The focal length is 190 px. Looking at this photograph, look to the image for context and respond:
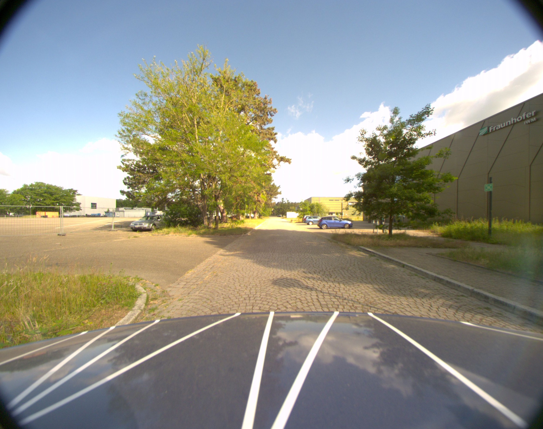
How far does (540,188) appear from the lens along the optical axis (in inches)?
534

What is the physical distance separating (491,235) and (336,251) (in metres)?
9.65

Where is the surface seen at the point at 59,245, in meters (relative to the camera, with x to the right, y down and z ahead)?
(-11.06, 1.51, 9.91)

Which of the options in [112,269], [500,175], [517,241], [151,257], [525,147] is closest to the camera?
[112,269]

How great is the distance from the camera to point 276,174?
13334mm

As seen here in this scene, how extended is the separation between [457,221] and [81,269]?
26.3 m

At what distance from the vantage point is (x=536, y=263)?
4764mm

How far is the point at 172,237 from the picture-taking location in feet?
44.1

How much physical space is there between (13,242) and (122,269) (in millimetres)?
10725

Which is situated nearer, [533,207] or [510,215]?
[533,207]

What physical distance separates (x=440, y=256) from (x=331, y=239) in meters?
6.79

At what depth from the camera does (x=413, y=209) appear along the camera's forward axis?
10.1 m

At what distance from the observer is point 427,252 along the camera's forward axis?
8.11 m

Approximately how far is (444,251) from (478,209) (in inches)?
593

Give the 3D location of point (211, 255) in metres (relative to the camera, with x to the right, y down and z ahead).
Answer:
(-2.59, 1.61, 8.04)

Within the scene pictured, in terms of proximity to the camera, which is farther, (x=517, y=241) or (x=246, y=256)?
(x=517, y=241)

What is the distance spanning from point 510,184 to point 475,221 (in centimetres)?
455

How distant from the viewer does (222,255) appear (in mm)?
8201

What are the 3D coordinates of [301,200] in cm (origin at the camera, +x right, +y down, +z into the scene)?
(644, -350, 4283)

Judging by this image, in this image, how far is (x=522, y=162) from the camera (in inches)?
571

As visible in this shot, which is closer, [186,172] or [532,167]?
[186,172]

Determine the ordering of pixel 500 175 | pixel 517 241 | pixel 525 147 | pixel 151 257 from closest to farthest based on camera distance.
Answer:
pixel 151 257 → pixel 517 241 → pixel 525 147 → pixel 500 175

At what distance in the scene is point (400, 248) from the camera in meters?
8.69
